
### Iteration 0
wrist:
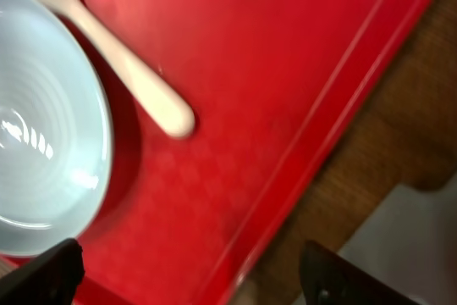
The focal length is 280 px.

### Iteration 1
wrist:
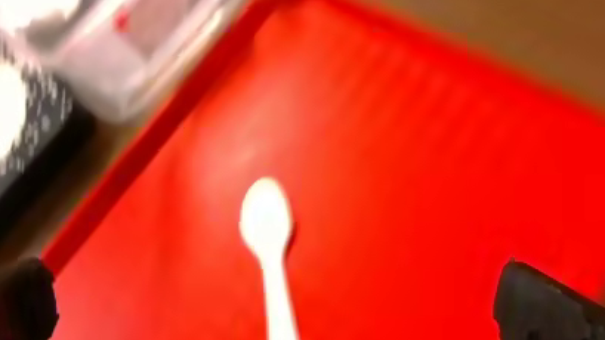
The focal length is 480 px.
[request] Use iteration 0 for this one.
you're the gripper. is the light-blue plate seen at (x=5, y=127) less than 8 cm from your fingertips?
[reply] No.
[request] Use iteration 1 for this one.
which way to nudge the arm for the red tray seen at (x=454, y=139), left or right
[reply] Right.
